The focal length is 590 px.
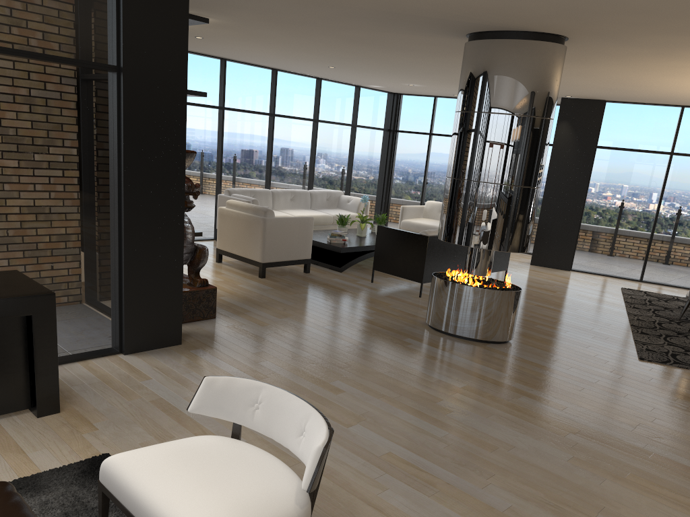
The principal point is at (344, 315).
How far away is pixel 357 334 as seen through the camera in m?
5.57

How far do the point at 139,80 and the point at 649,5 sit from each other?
338 centimetres

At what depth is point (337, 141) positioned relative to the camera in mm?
11004

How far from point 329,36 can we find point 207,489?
5282 mm

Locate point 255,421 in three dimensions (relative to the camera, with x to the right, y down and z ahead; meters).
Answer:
(-0.39, 0.46, 2.56)

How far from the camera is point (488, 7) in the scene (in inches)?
168

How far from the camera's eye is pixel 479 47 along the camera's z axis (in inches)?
203

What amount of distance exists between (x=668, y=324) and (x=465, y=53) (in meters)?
4.06

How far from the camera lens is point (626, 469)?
11.7 feet

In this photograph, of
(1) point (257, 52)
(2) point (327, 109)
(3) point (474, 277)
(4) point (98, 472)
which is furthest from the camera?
(2) point (327, 109)

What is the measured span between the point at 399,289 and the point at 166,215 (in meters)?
3.71

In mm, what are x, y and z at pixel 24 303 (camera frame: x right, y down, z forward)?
(-1742, -66, 3234)

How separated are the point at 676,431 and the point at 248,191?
712 cm

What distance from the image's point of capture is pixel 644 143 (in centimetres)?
928

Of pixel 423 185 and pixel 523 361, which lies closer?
pixel 523 361

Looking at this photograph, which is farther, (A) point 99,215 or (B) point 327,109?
(B) point 327,109

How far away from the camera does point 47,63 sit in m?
3.71

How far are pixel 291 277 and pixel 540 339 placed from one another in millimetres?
3156

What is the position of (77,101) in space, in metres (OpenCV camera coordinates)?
(-1.75, -1.40, 3.90)

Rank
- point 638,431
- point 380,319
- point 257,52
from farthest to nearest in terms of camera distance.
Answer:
1. point 257,52
2. point 380,319
3. point 638,431

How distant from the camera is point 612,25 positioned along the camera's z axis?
4.45 m

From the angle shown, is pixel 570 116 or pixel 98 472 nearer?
pixel 98 472

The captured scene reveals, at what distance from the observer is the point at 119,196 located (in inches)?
166
